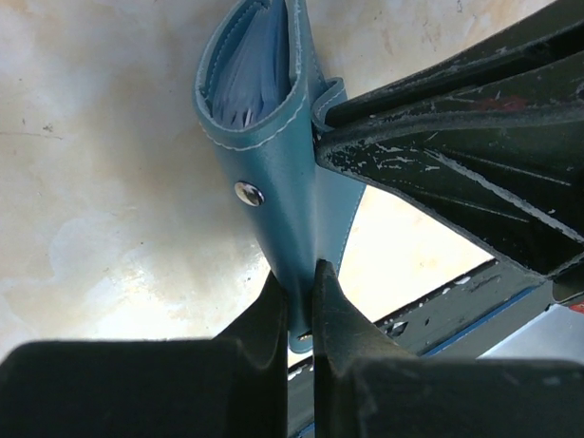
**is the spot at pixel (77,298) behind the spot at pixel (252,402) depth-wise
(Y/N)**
Y.

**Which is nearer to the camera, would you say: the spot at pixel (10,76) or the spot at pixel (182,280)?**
The spot at pixel (10,76).

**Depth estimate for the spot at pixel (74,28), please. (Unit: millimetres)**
107 mm.

